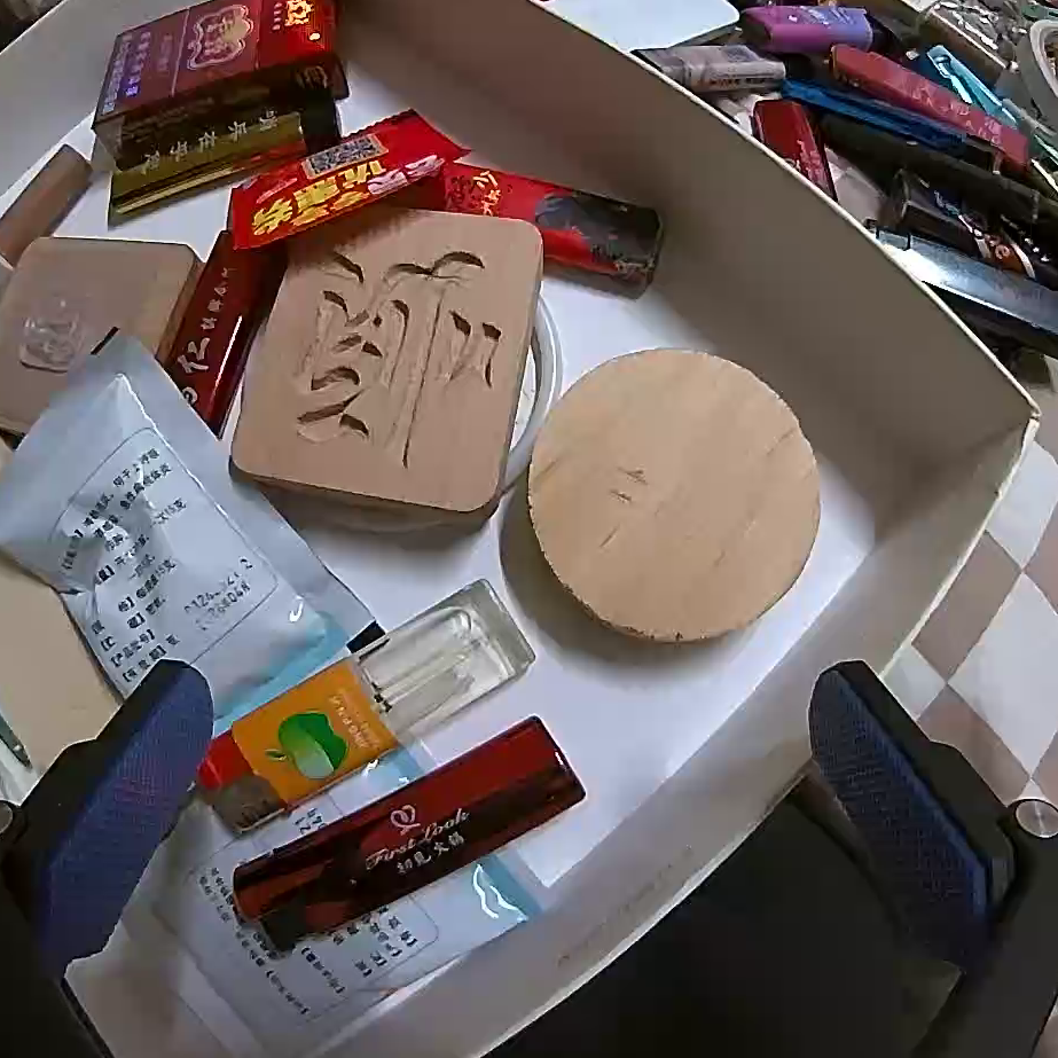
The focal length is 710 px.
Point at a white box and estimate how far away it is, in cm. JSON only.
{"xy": [624, 61], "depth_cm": 15.5}
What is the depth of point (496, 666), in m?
0.157
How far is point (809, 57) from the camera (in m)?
0.211
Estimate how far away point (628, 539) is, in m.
0.151
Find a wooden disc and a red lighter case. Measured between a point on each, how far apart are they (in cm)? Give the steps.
Wooden disc: pixel (675, 496), depth ≈ 15.3 cm
Red lighter case: pixel (412, 835), depth ≈ 13.7 cm
Difference across the image ≈ 9.3 cm
Depth difference = 15.3 - 13.7 = 1.6 cm
Straight-line distance = √(difference across the image² + depth difference²) = √(9.3² + 1.6²) = 9.4 cm
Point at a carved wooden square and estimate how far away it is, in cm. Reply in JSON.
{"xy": [394, 365], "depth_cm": 16.1}
